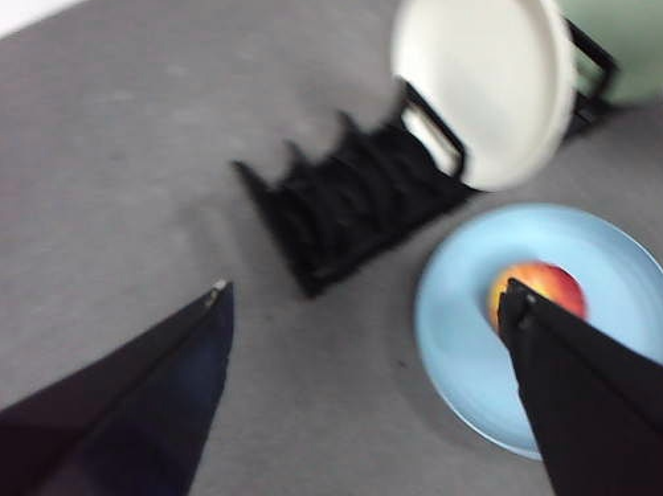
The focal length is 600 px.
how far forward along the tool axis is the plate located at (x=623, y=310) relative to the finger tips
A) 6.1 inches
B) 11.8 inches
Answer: B) 11.8 inches
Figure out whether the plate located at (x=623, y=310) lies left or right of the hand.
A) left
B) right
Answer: B) right
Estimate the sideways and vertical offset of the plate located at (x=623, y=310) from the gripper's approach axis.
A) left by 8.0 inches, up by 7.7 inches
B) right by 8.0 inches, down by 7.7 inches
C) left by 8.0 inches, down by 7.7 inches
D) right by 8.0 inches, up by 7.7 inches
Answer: B) right by 8.0 inches, down by 7.7 inches
